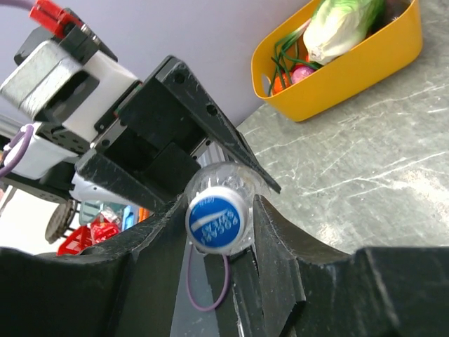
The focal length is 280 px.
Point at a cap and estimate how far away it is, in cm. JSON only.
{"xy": [217, 212], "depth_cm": 13.4}
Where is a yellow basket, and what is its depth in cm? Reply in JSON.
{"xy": [390, 49], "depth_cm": 45.3}
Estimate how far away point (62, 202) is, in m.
0.516
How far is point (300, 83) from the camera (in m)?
0.501
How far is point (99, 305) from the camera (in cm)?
5.7
